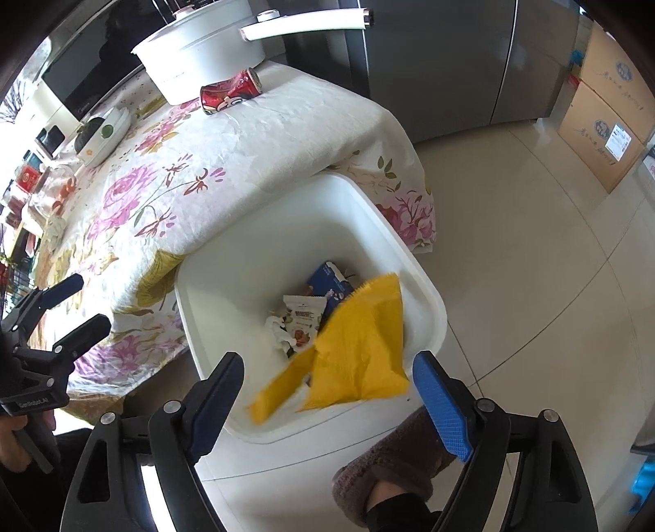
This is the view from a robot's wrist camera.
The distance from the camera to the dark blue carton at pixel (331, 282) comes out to 41.4 cm.
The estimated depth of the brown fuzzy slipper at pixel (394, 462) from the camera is 31.1 cm.
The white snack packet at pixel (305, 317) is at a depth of 41.1 cm.
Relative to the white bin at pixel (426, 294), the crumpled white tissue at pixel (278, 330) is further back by 20.8 cm.
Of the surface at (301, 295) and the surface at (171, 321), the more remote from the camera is the surface at (301, 295).
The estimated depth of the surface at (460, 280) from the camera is 45.0 cm.
